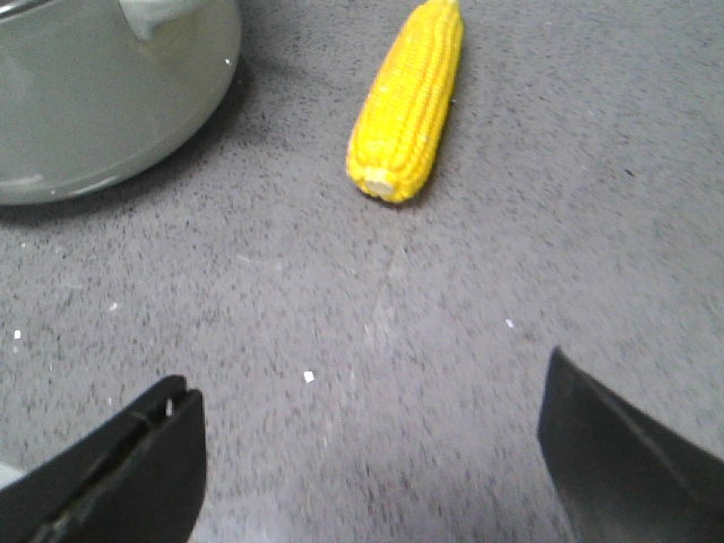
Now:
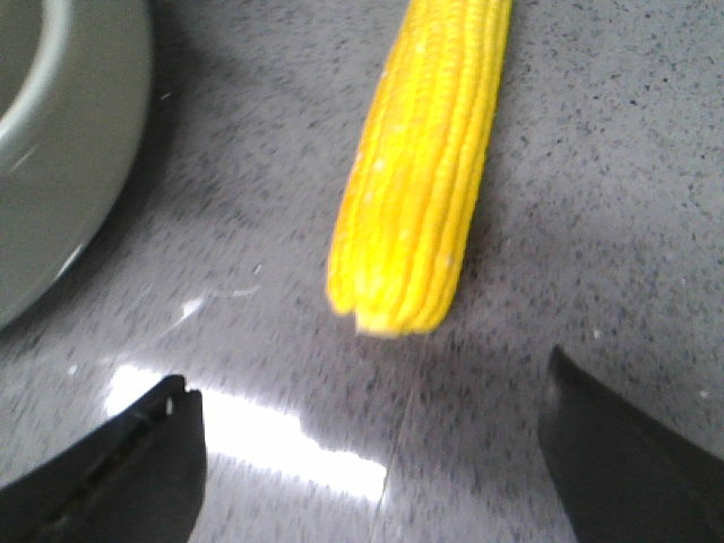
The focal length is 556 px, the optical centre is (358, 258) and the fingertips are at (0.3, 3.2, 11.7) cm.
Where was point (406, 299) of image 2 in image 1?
[399, 152]
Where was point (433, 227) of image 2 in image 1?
[416, 118]
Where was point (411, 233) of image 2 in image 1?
[402, 119]
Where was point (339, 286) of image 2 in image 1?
[356, 151]
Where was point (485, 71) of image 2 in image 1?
[448, 54]
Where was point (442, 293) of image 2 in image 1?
[421, 159]
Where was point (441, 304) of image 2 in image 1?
[420, 167]
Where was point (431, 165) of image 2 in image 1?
[415, 88]
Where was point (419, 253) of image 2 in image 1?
[407, 130]
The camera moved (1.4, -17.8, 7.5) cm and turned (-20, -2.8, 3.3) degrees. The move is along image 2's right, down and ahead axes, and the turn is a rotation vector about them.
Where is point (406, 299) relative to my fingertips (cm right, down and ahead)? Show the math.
In image 1: (399, 152)
Lens distortion: small
With the camera's turn undone = (399, 152) rotated by (20, 2.8, -3.3) degrees = (421, -78)
Shift in y = -78 - 299 = -377 px
Pixels from centre = -78 - 258 = -336 px
Depth = (focal length · move down - pixels from centre · move ahead) / shift = (556 · (-17.8) - (-336) · 7.5) / (-377) = (-9896.8 - (-2520)) / (-377) = -7376.8 / (-377) = 19.6 cm
Right of the camera = (x - centre x) · depth / focal length = (406 - 358) · 19.6 / 556 = 1.7 cm
Down from the camera = (y - centre y) · depth / focal length = (299 - 258) · 19.6 / 556 = 1.4 cm
From the fingertips = (right, down, depth) - fingertips = (1.7, 1.4, 19.6) - (0.3, 3.2, 11.7) = (1.4, -1.8, 7.9) cm
Between the fingers? no
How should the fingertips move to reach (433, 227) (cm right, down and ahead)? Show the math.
In image 1: (416, 118)
Lens distortion: small
With the camera's turn undone = (416, 118) rotated by (20, 2.8, -3.3) degrees = (440, -126)
Shift in y = -126 - 227 = -353 px
Pixels from centre = -126 - 258 = -384 px
Depth = (focal length · move down - pixels from centre · move ahead) / shift = (556 · (-17.8) - (-384) · 7.5) / (-353) = (-9896.8 - (-2880)) / (-353) = -7016.8 / (-353) = 19.9 cm
Right of the camera = (x - centre x) · depth / focal length = (433 - 358) · 19.9 / 556 = 2.7 cm
Down from the camera = (y - centre y) · depth / focal length = (227 - 258) · 19.9 / 556 = -1.1 cm
From the fingertips = (right, down, depth) - fingertips = (2.7, -1.1, 19.9) - (0.3, 3.2, 11.7) = (2.4, -4.3, 8.2) cm
Between the fingers? no
